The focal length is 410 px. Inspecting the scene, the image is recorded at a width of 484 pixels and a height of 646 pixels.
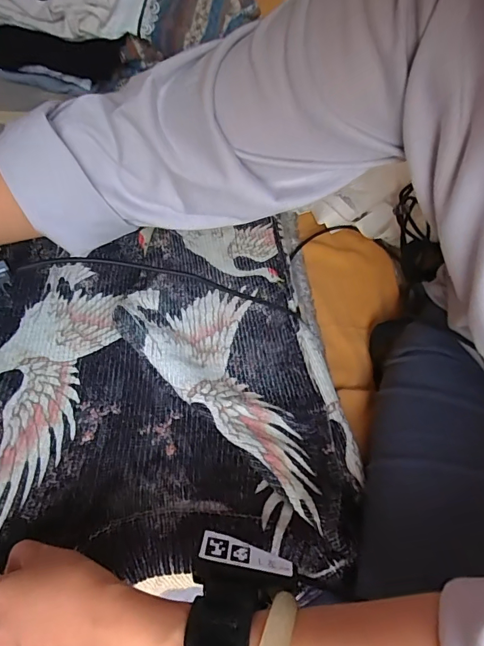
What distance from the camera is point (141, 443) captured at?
1.295ft

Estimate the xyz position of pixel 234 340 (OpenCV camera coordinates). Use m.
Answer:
(-0.010, 0.021, 0.475)

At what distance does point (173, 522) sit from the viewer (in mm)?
350

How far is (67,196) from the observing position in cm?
27.6

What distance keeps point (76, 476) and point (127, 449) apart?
0.168 feet

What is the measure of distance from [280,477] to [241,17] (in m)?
0.875

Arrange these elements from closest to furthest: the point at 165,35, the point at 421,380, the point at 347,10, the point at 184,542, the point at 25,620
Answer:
the point at 347,10, the point at 25,620, the point at 184,542, the point at 421,380, the point at 165,35

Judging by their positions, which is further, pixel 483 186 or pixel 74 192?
pixel 74 192

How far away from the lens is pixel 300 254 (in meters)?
0.599

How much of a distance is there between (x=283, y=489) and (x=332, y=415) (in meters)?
0.092

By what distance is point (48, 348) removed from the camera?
17.33 inches

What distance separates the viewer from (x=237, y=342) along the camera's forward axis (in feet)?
1.553

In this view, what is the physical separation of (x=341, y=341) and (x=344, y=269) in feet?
0.390

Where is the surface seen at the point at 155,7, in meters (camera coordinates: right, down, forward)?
(-0.154, -0.559, 0.716)

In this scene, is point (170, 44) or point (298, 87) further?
point (170, 44)

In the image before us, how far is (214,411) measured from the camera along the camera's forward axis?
1.327 ft

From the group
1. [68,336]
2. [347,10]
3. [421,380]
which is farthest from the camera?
[68,336]

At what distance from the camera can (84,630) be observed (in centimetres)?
23.5

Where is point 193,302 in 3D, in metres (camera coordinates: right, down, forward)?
(-0.059, -0.024, 0.492)

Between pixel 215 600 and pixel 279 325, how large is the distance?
0.288m

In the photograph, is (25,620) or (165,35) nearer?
(25,620)

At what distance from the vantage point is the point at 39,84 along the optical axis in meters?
0.816

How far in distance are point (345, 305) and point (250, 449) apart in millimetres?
256
